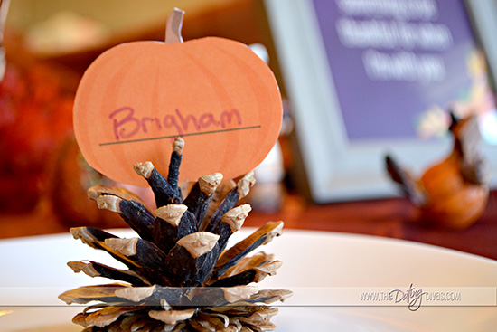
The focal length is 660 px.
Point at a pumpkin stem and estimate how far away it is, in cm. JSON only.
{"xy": [174, 26], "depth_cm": 21.1}
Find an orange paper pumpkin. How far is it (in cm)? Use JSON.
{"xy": [177, 106], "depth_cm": 20.5}
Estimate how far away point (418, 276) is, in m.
0.226
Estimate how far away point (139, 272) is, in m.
0.196
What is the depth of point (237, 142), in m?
0.207
